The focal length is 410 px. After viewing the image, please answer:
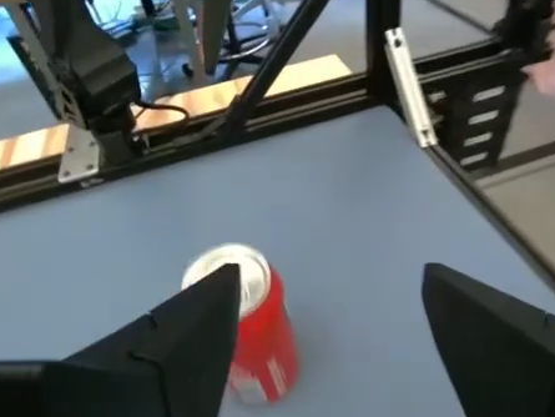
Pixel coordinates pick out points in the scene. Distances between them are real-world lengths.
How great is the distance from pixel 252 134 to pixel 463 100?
0.366 meters

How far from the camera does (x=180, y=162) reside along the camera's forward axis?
0.598 m

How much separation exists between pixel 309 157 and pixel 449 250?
0.235 meters

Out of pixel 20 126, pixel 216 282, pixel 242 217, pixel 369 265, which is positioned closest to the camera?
pixel 216 282

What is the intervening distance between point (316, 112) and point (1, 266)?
18.41 inches

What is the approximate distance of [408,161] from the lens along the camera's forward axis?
0.543m

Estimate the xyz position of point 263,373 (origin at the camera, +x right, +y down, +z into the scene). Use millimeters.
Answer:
(-10, 119, 291)

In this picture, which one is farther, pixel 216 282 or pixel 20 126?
pixel 20 126

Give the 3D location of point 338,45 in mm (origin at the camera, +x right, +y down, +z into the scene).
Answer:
(374, -994, 2452)

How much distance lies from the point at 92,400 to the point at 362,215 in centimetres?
45.1

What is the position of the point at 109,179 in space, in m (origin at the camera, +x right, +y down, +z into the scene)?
(-0.237, -0.041, 0.579)

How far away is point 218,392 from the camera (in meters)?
0.086

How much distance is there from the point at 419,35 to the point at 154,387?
280.6 cm

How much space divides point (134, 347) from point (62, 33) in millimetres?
482

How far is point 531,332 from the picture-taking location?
65 millimetres

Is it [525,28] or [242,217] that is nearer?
[242,217]

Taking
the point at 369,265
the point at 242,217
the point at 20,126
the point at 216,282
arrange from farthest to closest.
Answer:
1. the point at 20,126
2. the point at 242,217
3. the point at 369,265
4. the point at 216,282

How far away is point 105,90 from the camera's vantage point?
0.465m

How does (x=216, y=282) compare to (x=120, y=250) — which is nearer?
(x=216, y=282)

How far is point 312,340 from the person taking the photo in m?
0.368

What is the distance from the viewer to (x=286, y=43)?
554 millimetres

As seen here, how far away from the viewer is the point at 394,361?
343 mm

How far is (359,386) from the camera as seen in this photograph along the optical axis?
332 millimetres
